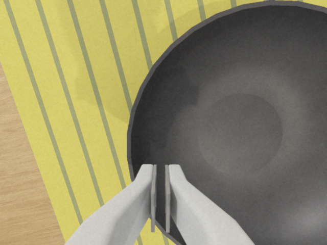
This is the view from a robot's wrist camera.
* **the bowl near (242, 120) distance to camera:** 7 in.
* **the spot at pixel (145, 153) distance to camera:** 6 in.
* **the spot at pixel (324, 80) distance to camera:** 6 in.
